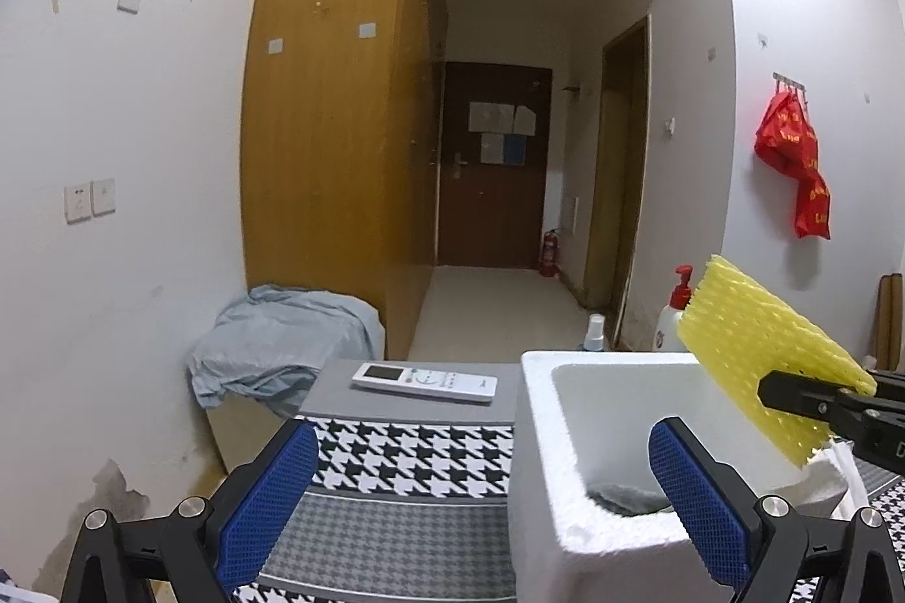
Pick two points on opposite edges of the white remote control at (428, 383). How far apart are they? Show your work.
True size ≈ 19.4 cm
Opposite edges: (354, 374), (494, 391)
Apparent size = √((494 − 354)² + (391 − 374)²) = 141 px
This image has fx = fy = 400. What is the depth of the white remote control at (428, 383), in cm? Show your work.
Depth = focal length × true size ÷ apparent size = 400 × 19.4 ÷ 141 = 55.0 cm
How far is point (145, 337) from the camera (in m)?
0.817
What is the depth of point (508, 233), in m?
3.993
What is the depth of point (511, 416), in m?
0.487
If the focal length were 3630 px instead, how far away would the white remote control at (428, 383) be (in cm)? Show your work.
Depth = focal length × true size ÷ apparent size = 3630 × 19.4 ÷ 141 = 499.4 cm
